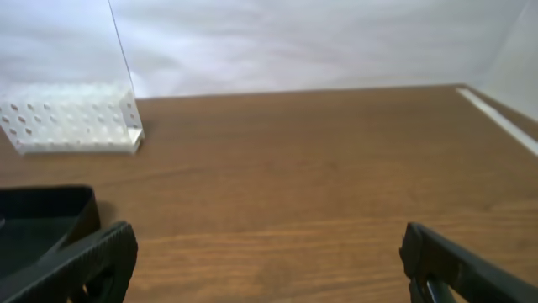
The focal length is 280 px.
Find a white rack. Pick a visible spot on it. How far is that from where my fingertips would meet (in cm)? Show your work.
Where the fingertips would meet: at (270, 235), depth ~ 9.8 cm
White rack: at (60, 118), depth ~ 40.1 cm
Forward = object depth - fingertip depth = 40.1 - 9.8 = 30.3 cm
Right of the fingertips ~ -30.7 cm
Down from the fingertips ~ -8.2 cm
Straight-line distance = sqrt(forward**2 + right**2 + down**2) = sqrt(30.3**2 + (-30.7)**2 + (-8.2)**2) = 43.9 cm
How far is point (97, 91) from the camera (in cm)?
39.8
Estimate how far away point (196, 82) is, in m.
0.587
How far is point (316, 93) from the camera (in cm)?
61.7
